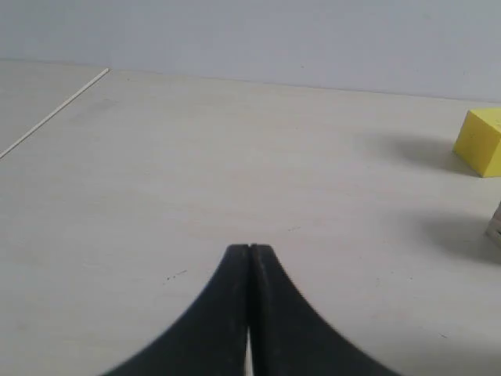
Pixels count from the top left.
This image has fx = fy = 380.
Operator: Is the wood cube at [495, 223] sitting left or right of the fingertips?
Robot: right
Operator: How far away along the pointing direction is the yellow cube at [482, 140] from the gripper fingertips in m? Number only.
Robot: 0.339
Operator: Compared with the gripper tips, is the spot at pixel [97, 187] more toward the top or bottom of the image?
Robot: top
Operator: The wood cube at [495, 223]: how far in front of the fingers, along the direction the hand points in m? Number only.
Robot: 0.230
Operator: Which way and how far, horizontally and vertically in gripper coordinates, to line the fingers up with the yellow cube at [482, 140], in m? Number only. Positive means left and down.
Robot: [-0.272, 0.055]
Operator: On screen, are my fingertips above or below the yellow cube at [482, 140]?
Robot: below
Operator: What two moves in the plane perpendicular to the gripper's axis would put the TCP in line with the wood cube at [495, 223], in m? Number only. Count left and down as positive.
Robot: [-0.234, 0.106]
